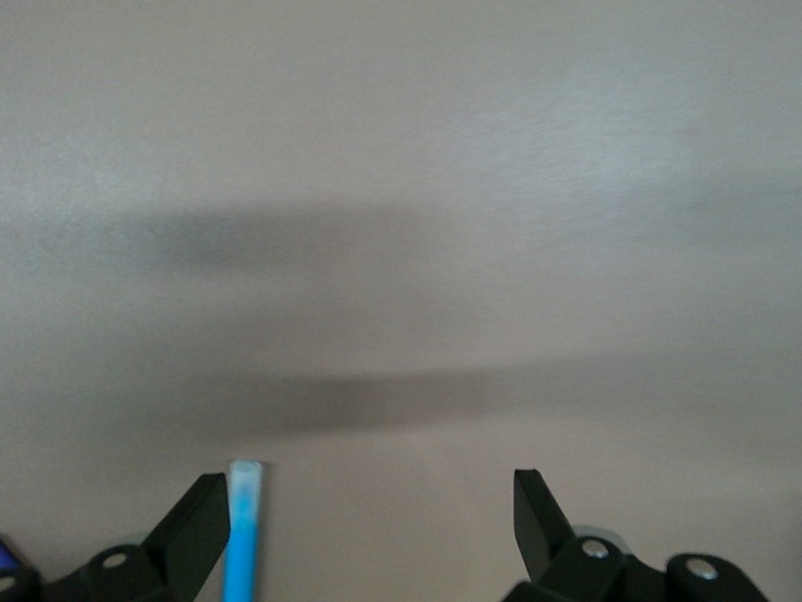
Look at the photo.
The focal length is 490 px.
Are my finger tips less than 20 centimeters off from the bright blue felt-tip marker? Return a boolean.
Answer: True
